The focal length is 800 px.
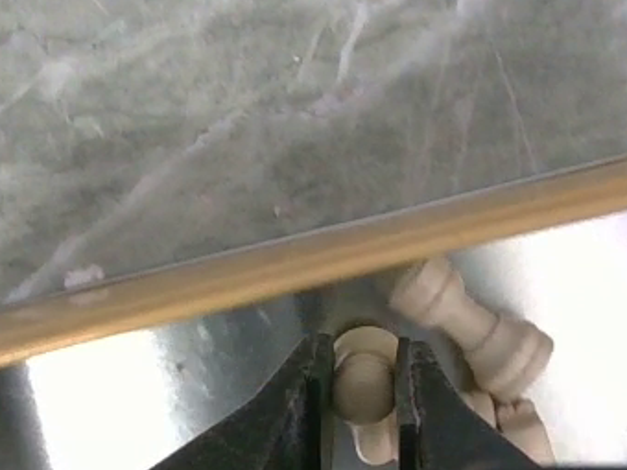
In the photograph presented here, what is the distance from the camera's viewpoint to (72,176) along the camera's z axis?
0.165 meters

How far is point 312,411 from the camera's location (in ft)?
0.374

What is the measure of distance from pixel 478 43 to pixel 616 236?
51mm

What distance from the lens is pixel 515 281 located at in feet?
0.546

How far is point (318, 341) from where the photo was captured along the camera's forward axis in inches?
5.78

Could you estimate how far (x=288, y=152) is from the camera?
166 mm

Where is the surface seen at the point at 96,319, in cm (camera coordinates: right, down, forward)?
(-3.0, 1.2, 11.6)

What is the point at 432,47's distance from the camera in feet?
0.543

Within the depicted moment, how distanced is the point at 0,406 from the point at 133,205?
4.8 cm

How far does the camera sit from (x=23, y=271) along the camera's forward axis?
0.167 metres

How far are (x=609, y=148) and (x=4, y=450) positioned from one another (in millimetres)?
140

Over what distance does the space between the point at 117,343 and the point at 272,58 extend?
6.5 cm

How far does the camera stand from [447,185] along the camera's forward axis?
0.552 feet

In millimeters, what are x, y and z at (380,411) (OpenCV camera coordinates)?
(12, 31, 139)

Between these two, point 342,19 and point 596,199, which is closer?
point 596,199

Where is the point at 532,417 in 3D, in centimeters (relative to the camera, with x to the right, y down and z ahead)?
(4.7, 3.9, 16.5)

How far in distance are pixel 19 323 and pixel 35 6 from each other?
64mm

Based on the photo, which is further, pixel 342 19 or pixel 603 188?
pixel 342 19

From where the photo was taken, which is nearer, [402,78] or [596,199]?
[596,199]

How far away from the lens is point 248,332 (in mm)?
165

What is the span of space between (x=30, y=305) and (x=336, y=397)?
6.8 centimetres
